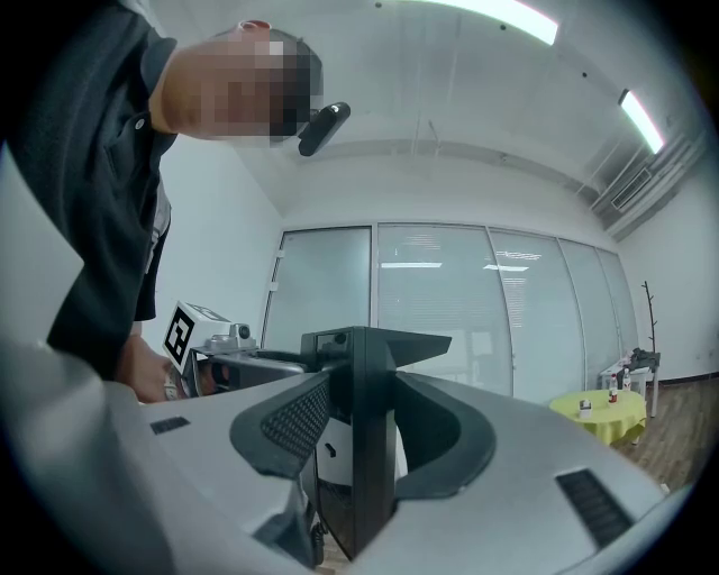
**Question:** distance camera the surface at (478, 164)
**Answer:** 5.8 feet.

**Question:** Distance of the surface at (502, 226) from the lens?
**Answer:** 4.6 feet.

**Question:** Depth-wise, the surface at (433, 246) or the surface at (502, 173): which comes first?
**Answer:** The surface at (433, 246).

**Question:** Distance between the surface at (433, 246) and the surface at (478, 164) please
**Answer:** 5.6 feet.

**Question:** Quick check: how far is the surface at (434, 233) from the surface at (502, 173)?
**Answer:** 5.6 feet.

**Question:** Need depth of the surface at (462, 236) from the camera.
**Answer:** 4.7 feet.

**Question:** How far would I have to move to get from the surface at (260, 221) to the surface at (462, 236) in a straight line?
**Answer:** 6.1 feet.

**Question:** Tell me the distance from the viewpoint to the surface at (260, 221).
**Answer:** 4.4 feet.

